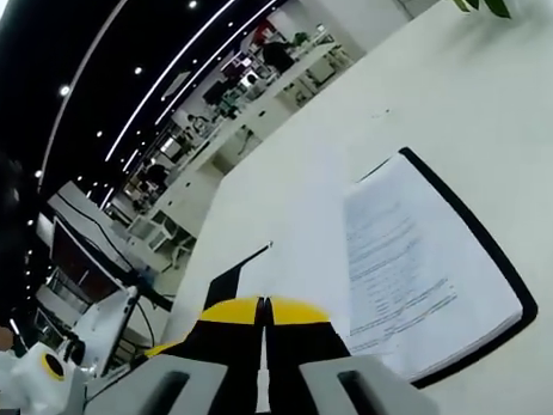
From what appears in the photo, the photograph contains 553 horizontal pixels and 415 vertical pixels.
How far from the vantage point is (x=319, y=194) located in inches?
18.64

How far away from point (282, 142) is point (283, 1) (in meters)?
6.314

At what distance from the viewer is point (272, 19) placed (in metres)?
5.088

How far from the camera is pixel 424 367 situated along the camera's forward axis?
146 millimetres

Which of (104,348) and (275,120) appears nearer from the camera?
(104,348)

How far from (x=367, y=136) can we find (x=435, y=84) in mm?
192

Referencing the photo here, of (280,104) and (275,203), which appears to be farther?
(280,104)

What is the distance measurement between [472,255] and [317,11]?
3.027 m

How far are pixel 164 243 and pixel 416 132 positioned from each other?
328.7 centimetres

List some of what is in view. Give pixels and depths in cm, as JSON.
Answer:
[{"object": "sheet", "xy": [309, 207], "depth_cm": 46.8}]

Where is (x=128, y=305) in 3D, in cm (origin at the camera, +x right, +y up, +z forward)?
(-31.8, -22.2, 45.5)

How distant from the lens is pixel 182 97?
5.317m

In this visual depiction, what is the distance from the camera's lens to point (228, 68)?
14.609ft

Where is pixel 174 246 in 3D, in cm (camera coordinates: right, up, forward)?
(-135.5, -54.8, 318.4)

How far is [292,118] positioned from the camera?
1.019 metres

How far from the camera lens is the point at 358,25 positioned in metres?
2.018

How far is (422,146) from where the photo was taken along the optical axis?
1.087 feet

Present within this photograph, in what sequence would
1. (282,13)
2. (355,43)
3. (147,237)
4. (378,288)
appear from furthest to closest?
(282,13), (147,237), (355,43), (378,288)
